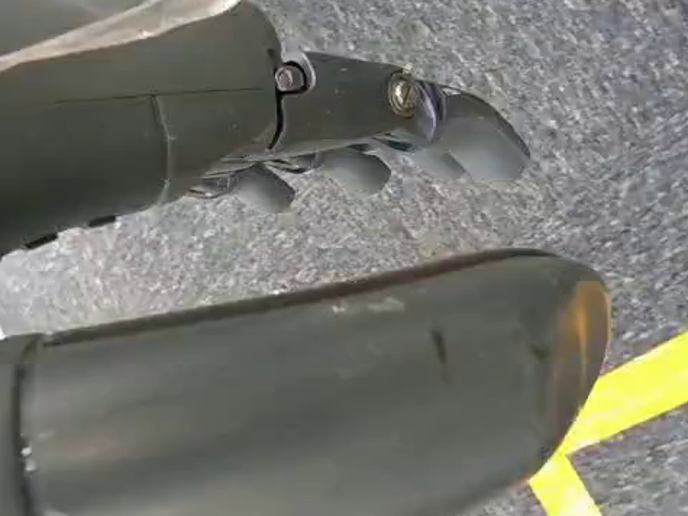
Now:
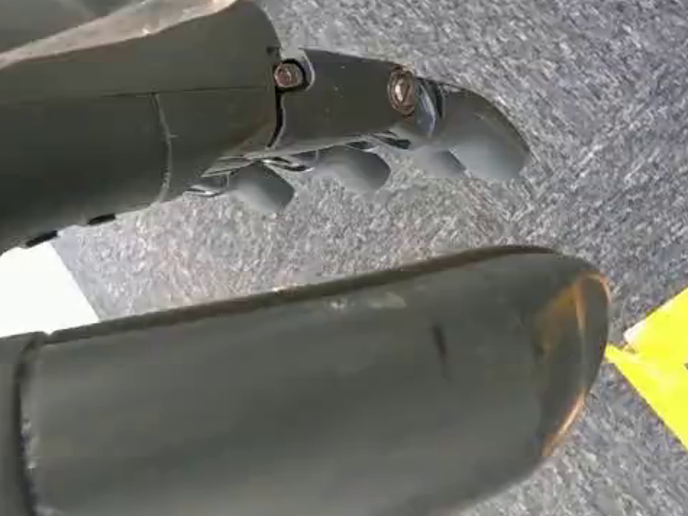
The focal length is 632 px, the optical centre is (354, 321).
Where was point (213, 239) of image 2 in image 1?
[133, 257]
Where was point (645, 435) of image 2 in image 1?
[523, 513]
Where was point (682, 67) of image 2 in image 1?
[598, 197]
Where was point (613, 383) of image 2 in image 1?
hidden
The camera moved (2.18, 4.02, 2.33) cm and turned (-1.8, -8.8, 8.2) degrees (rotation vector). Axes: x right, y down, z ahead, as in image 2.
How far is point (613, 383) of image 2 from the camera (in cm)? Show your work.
Match in image 1: hidden, so can't triangulate
Depth ≈ 69.0 cm
